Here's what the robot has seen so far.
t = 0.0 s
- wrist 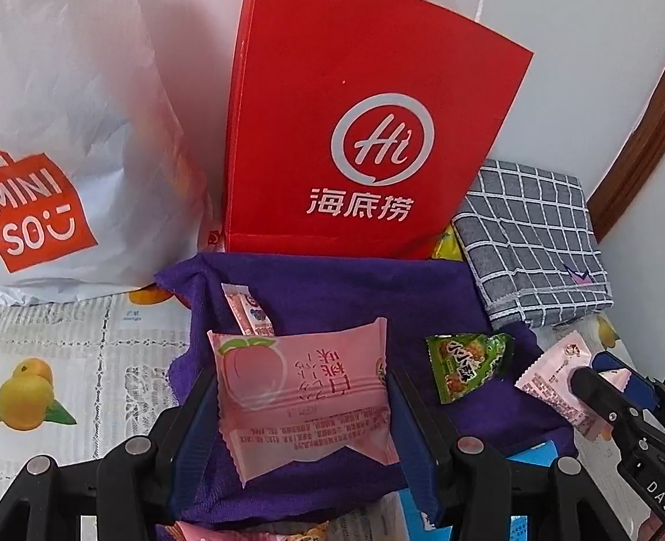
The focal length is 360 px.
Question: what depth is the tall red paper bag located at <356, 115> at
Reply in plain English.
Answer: About 237 millimeters from the camera.

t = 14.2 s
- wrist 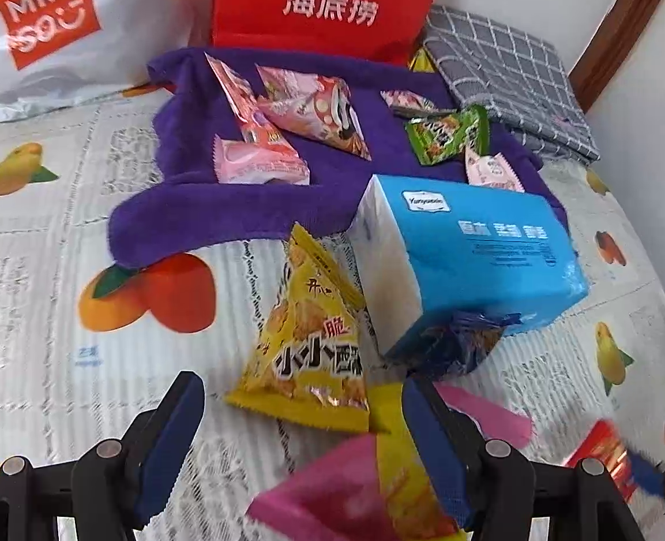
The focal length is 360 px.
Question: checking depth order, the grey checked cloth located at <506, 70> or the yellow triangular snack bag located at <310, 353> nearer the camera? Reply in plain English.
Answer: That would be the yellow triangular snack bag.

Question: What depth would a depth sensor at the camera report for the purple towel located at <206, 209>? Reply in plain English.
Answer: The purple towel located at <206, 209> sits about 187 millimeters away.

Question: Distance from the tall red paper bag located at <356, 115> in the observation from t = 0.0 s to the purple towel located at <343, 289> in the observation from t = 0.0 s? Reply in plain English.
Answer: About 165 millimeters, straight-line.

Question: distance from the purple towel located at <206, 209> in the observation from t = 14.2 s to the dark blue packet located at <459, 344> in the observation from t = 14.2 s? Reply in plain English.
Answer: My estimate is 152 millimeters.

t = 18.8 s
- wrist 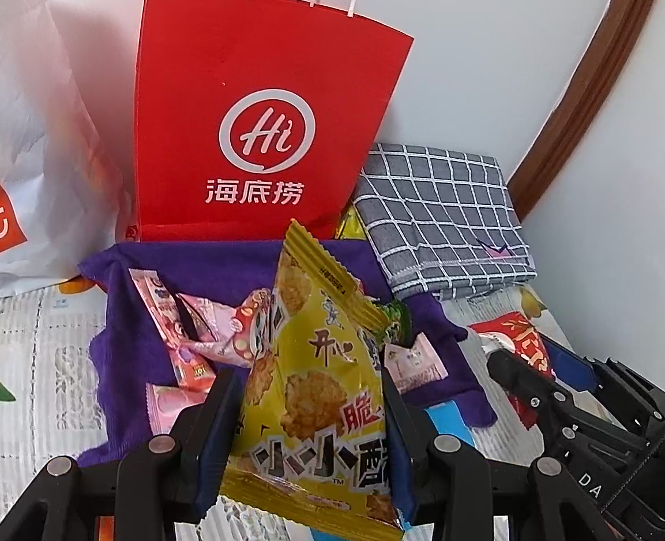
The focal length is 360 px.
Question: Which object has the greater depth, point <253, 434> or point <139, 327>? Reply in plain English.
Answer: Point <139, 327> is further.

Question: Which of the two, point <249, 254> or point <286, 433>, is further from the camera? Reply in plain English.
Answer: Looks like point <249, 254>.

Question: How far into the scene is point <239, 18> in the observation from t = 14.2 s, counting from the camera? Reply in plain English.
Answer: Depth: 273 millimeters.

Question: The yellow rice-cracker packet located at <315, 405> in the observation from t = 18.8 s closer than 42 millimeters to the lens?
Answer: No.

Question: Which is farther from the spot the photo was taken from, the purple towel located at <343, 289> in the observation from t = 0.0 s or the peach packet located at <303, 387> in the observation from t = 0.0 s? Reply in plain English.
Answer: The purple towel is deeper.

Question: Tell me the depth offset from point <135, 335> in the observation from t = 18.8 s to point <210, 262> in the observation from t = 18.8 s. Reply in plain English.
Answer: 76 millimeters more distance.

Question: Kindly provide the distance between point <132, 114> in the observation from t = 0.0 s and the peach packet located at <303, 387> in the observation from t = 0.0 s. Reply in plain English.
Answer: About 183 millimeters.

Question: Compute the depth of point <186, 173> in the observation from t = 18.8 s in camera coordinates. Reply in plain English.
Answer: Depth: 285 millimeters.

